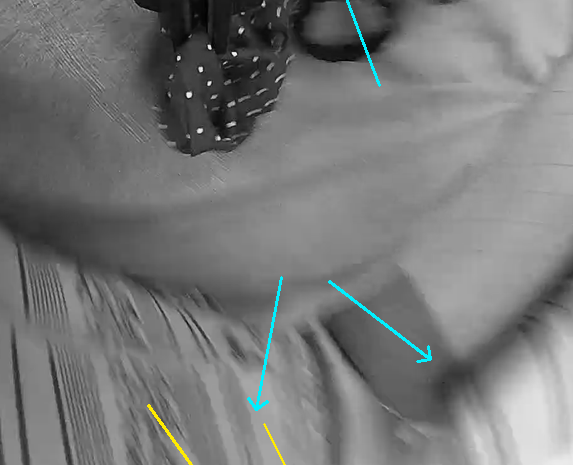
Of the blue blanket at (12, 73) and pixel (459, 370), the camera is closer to the blue blanket at (12, 73).
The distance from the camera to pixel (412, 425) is 400 mm.
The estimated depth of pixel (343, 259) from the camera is 342 mm.
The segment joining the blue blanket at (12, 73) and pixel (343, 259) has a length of 289 mm.
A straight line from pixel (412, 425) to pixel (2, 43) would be 497 mm long.
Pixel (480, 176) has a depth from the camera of 406 mm.
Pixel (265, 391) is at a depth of 309 mm.
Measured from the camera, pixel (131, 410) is 181 mm away.
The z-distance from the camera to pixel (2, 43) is 107 mm.
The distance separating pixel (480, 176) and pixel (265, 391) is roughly 319 mm.
